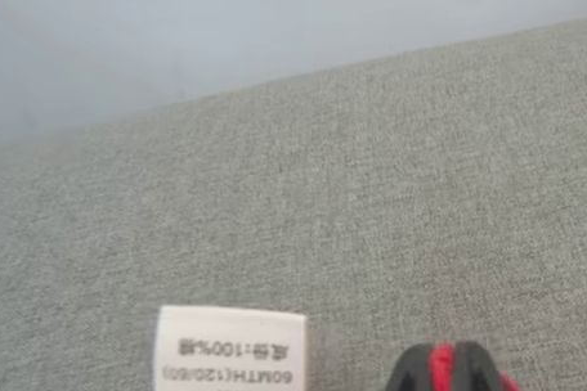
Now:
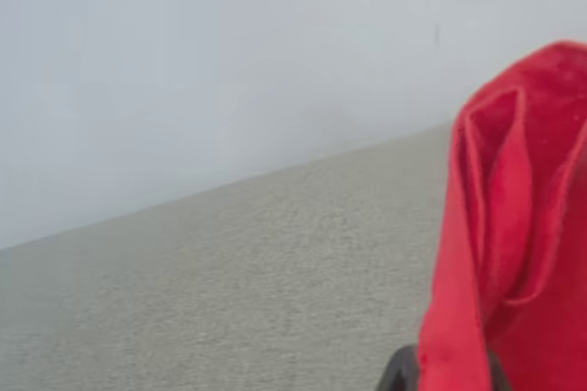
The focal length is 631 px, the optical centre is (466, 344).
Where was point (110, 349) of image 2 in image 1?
out of view
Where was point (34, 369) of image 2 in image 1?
out of view
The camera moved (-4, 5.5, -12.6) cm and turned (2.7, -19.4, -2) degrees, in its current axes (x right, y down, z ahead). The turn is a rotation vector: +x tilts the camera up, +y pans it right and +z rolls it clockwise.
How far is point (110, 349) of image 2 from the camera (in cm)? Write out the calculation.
In image 1: out of view, so can't triangulate
Depth ≈ 32.3 cm
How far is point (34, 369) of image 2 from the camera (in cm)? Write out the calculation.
In image 1: out of view, so can't triangulate
Depth ≈ 33.4 cm
